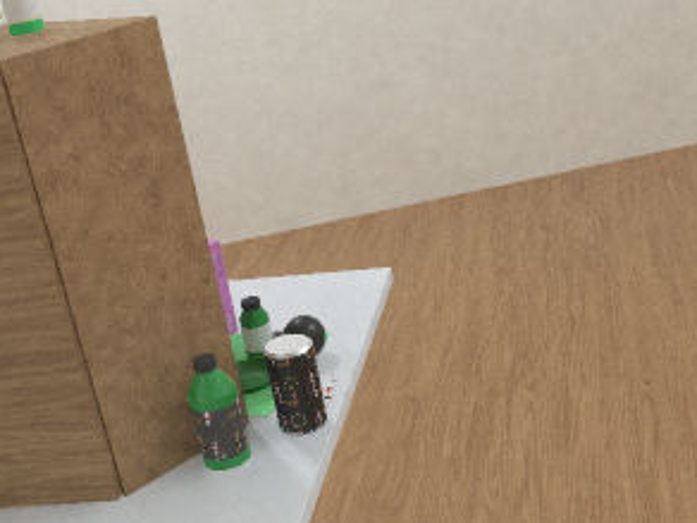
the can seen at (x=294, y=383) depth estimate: 1.3 m
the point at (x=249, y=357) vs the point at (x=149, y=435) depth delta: 0.3 m
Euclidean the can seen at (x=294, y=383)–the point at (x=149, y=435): 0.2 m
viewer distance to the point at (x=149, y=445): 1.3 m
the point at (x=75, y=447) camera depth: 1.2 m
